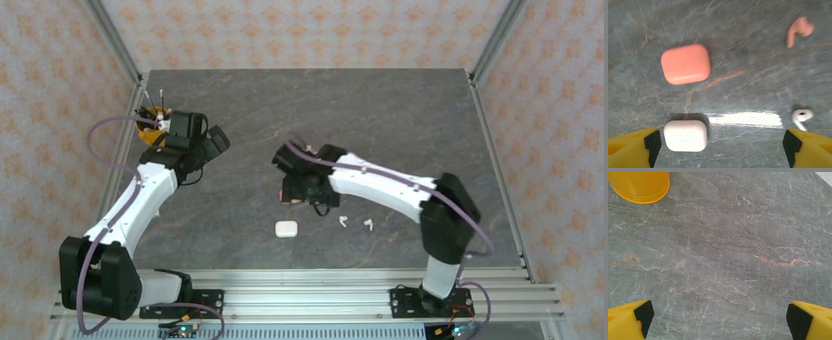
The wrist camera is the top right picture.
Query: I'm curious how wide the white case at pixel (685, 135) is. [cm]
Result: 5.8 cm.
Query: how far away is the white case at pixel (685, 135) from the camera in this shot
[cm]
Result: 17.9 cm.
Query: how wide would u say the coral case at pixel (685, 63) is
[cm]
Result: 5.9 cm.
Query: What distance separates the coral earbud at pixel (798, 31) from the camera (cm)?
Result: 15.0 cm.
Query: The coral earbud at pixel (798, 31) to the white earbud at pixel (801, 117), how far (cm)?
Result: 10.2 cm.
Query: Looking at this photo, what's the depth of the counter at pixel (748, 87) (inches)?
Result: 7.0 in.
